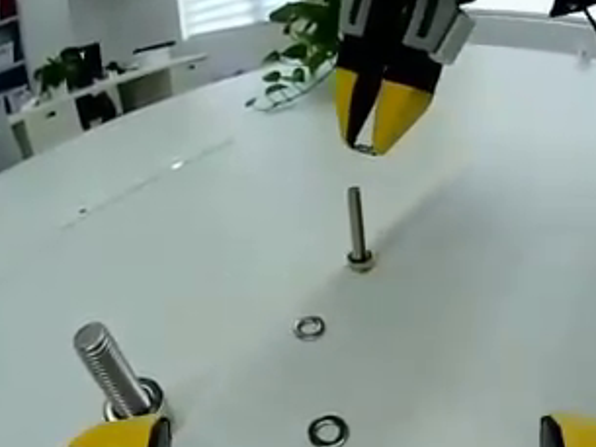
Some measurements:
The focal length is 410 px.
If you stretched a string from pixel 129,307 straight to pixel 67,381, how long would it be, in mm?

77 millimeters

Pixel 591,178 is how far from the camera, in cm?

36.4 centimeters

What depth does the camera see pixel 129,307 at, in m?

0.285 meters

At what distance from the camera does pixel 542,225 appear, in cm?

29.9 centimeters

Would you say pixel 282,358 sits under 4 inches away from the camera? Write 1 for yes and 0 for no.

0

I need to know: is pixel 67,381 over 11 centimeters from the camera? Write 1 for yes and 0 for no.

1

